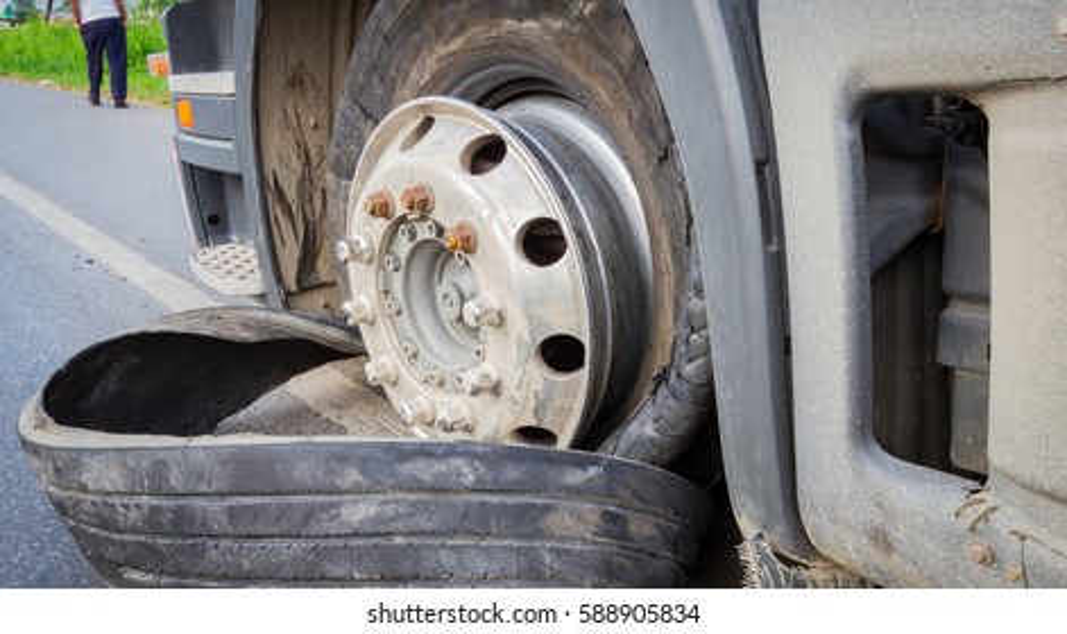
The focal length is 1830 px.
the metal step distance to camera - 11.9 feet
the spot at [760, 141] distance to camera - 7.7 feet
the truck tire near [327, 481] distance to camera - 8.7 feet
